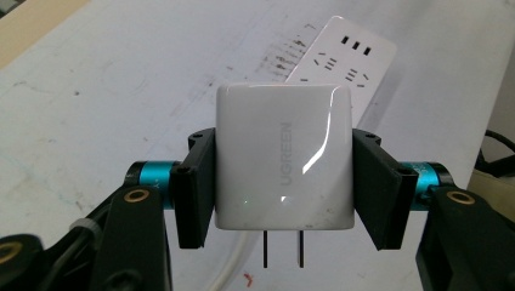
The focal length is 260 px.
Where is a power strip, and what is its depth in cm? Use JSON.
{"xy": [343, 63], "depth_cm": 28.9}
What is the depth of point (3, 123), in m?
0.276
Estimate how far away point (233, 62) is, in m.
0.318
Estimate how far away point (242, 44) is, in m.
0.329
